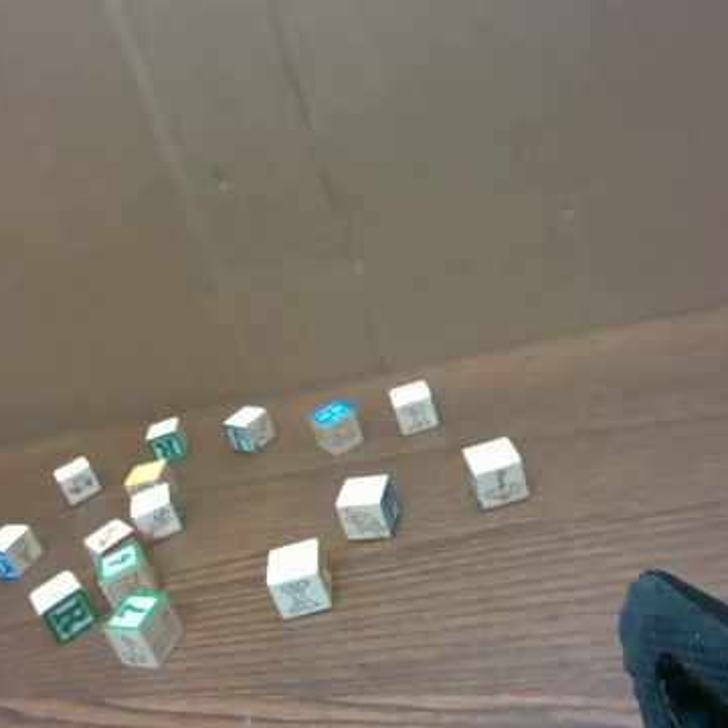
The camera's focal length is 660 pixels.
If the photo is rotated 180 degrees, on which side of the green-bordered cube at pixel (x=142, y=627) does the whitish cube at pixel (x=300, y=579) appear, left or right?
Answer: left
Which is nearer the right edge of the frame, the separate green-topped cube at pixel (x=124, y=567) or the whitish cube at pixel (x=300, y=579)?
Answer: the whitish cube
